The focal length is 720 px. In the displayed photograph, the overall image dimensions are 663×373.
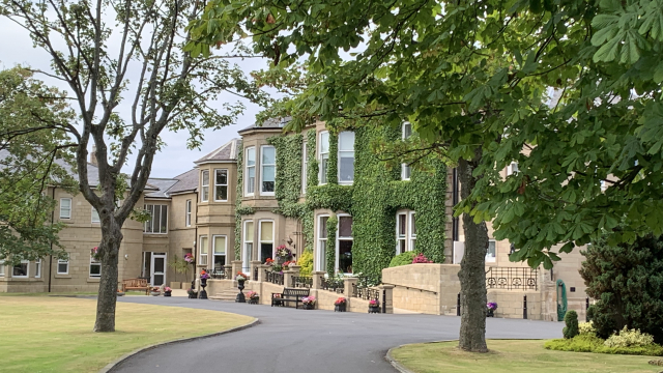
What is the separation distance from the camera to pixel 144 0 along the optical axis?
61.5 feet

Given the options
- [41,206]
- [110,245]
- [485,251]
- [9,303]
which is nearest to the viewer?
[485,251]

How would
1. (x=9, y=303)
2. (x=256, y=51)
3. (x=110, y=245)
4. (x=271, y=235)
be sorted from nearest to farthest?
(x=256, y=51) < (x=110, y=245) < (x=9, y=303) < (x=271, y=235)

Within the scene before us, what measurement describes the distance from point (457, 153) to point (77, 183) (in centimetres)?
2994

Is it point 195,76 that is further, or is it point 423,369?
point 195,76

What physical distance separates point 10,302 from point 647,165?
3219 centimetres

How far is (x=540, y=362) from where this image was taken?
1367 centimetres

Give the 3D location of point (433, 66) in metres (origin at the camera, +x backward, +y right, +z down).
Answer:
(-10.02, 1.41, -1.66)

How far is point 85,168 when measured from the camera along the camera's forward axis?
18703 millimetres

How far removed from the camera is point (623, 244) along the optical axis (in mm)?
15680

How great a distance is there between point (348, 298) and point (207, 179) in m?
19.3

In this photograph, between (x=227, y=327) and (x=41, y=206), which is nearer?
(x=227, y=327)

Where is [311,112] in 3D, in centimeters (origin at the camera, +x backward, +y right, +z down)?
(-827, -23, -85)

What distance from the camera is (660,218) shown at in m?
6.82

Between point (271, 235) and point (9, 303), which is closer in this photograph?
point (9, 303)

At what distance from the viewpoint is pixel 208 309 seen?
2858cm

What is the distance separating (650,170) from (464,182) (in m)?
8.80

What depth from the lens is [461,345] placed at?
1500cm

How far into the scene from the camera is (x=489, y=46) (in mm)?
9555

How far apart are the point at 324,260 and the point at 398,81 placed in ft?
85.4

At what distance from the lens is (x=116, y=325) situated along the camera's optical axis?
2042 cm

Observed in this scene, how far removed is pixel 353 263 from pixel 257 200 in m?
8.55

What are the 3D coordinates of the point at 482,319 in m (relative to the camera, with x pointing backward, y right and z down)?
(-14.96, 3.11, 2.75)
